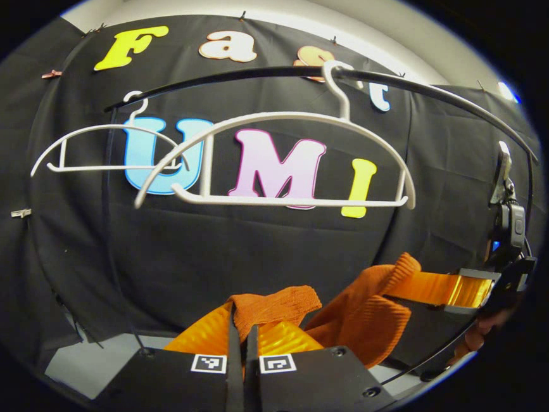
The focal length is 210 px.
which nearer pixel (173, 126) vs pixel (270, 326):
pixel (270, 326)
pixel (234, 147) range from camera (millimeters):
663
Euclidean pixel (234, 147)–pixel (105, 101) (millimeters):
582
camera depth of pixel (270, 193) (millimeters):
728
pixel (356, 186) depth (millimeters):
862
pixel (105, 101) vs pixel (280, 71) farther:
pixel (105, 101)
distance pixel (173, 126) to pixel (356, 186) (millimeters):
800
